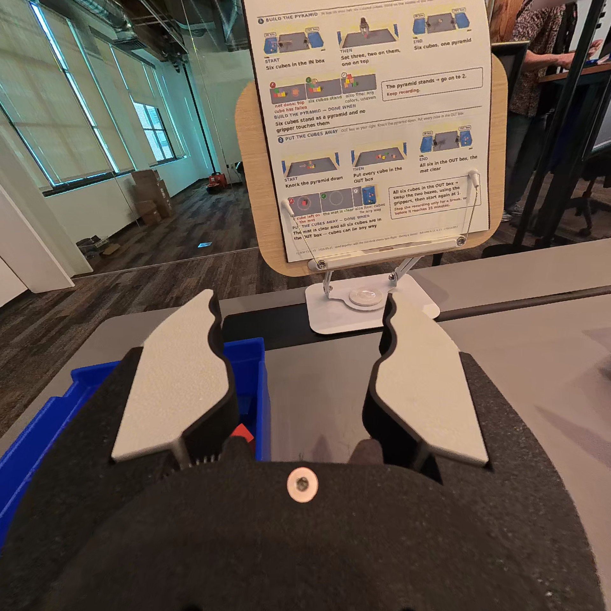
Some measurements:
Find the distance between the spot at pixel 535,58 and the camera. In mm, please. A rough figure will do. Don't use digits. One thousand seven hundred forty millimetres.
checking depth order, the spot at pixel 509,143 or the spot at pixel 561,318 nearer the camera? The spot at pixel 561,318.
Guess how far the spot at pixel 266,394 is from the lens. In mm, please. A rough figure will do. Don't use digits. Two hundred seventy-five millimetres.
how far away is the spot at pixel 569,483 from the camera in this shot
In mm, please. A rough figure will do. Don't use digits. Two hundred thirty millimetres.
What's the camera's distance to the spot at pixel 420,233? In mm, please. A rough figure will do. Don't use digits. Three hundred forty-seven millimetres.
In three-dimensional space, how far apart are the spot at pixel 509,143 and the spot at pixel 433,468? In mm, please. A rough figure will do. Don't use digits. Two thousand eight hundred ninety-six millimetres.
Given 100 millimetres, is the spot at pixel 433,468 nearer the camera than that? Yes.
